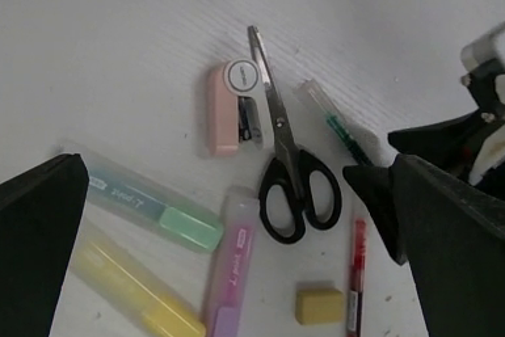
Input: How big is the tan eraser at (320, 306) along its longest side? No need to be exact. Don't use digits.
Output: four centimetres
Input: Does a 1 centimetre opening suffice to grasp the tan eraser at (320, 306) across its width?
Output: no
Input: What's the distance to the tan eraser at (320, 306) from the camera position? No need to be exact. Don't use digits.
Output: thirty-seven centimetres
